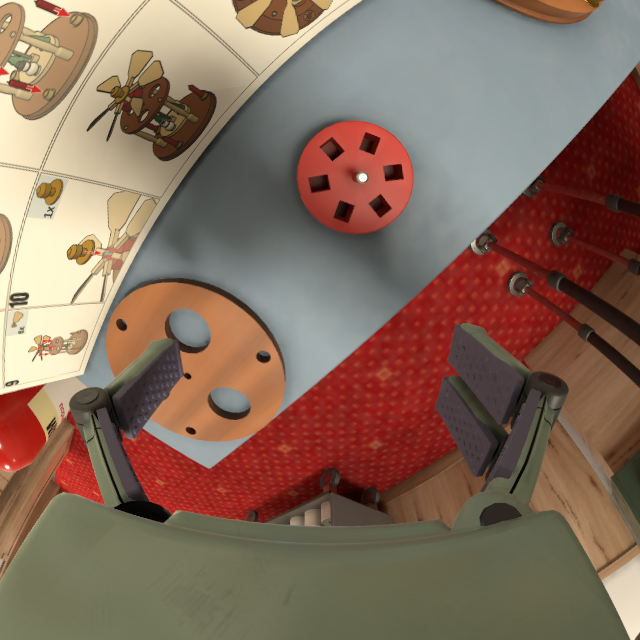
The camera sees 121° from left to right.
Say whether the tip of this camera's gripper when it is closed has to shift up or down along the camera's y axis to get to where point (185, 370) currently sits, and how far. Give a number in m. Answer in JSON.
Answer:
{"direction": "down", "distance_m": 0.023}

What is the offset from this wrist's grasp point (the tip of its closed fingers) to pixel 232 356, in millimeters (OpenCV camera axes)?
(-65, 9, 100)

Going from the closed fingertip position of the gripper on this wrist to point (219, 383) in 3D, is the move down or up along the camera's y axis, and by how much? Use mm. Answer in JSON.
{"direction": "down", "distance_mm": 34}

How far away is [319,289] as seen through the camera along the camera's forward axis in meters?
0.22

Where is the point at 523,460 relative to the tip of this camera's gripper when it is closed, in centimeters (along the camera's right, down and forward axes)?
(4.4, 0.9, -8.2)

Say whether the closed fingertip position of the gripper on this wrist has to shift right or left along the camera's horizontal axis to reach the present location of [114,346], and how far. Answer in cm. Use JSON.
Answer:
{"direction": "left", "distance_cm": 17.8}

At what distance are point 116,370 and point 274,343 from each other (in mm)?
158

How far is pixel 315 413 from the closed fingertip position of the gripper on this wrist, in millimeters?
1193

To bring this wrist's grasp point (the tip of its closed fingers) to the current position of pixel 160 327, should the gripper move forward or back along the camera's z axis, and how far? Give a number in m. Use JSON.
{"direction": "forward", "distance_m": 0.088}

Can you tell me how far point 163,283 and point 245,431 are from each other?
0.15m

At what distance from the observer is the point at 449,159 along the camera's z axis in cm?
17.3

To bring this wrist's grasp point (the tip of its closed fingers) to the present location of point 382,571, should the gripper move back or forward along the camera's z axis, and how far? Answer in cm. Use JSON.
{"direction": "back", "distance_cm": 10.2}

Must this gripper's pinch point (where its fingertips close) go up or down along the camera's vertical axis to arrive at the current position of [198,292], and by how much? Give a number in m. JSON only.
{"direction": "up", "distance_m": 0.039}

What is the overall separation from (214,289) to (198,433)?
0.510 ft

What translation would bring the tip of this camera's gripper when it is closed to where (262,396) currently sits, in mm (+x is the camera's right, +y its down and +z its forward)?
(-46, 45, 119)

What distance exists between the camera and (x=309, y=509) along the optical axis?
1.31 meters

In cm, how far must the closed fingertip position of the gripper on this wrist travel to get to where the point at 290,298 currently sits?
9.8

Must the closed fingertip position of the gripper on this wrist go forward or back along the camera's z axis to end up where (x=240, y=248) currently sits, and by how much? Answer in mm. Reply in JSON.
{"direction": "forward", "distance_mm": 72}

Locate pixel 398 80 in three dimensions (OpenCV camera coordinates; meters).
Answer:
(0.051, -0.155, 0.149)

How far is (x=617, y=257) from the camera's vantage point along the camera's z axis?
60.0cm
